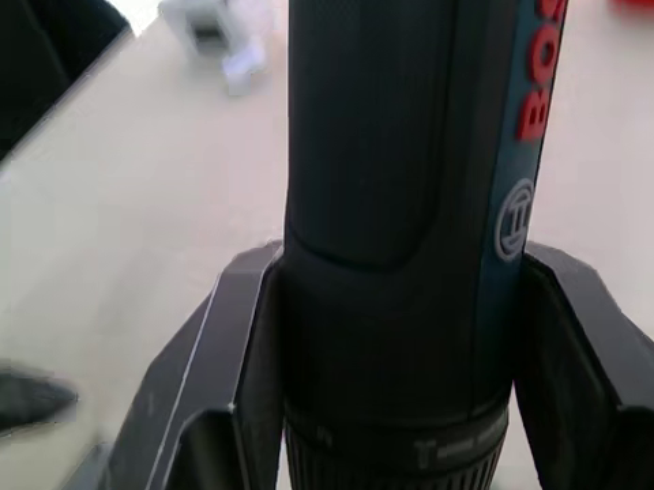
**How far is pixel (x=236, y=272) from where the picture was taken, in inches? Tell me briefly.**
Relative to the camera, pixel (x=236, y=272) sits at a depth of 3.1 in.

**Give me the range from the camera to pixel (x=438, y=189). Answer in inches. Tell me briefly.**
In camera coordinates, pixel (x=438, y=189) has a depth of 2.5 in.

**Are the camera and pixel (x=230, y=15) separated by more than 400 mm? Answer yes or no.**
yes

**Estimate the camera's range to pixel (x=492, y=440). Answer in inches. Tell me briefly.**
The range from the camera to pixel (x=492, y=440) is 3.2 in.

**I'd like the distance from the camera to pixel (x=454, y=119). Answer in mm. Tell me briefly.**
The camera is separated from pixel (x=454, y=119) by 60 mm.

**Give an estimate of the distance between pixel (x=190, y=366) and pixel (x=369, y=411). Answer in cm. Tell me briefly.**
The straight-line distance between pixel (x=190, y=366) and pixel (x=369, y=411) is 2.8 cm.

